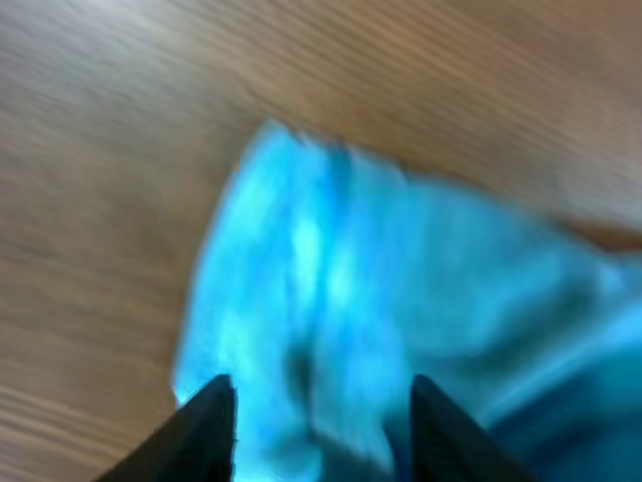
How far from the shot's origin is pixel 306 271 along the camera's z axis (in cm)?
14.1

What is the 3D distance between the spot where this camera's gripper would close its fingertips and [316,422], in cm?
7.0

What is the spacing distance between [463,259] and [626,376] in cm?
8.2

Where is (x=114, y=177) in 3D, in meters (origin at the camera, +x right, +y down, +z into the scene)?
(-0.061, -0.019, 0.129)

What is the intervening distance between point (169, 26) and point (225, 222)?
0.186 feet

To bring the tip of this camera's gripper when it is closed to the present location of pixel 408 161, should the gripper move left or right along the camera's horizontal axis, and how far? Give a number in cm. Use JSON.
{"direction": "right", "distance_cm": 2.7}

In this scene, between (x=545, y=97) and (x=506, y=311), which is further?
(x=506, y=311)

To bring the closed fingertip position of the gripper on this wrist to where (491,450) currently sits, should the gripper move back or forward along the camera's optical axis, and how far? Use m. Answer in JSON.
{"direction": "back", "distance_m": 0.033}

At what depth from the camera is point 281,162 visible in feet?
0.429

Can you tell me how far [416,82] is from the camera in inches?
4.95

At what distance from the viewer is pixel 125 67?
120 mm

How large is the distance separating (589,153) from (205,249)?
0.126 m

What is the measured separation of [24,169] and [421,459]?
0.131 m

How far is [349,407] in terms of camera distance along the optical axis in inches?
6.17

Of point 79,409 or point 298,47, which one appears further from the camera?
point 79,409

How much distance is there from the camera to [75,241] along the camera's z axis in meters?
0.135

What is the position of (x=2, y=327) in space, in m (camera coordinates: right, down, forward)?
(-0.105, 0.028, 0.143)

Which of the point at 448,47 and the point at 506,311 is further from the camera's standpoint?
the point at 506,311

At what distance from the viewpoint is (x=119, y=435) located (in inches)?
6.29

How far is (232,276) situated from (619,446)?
0.164 meters

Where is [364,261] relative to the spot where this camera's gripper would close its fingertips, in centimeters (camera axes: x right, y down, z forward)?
(1.4, -2.7, 4.6)

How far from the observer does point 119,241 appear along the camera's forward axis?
5.34 inches

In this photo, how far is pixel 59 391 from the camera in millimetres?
152

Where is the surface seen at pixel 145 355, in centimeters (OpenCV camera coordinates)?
(-6.0, 3.9, 14.9)

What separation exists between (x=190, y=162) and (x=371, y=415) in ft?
0.354
